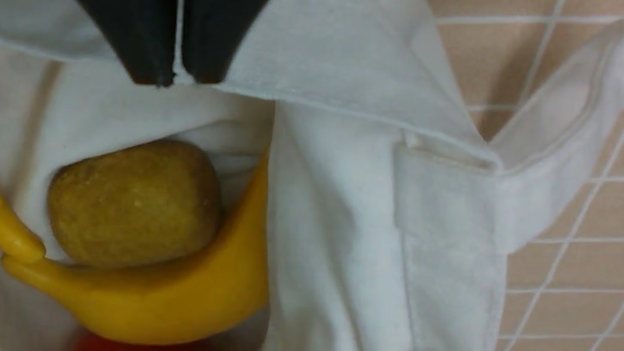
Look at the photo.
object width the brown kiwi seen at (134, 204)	4.6 cm
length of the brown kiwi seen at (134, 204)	6.8 cm
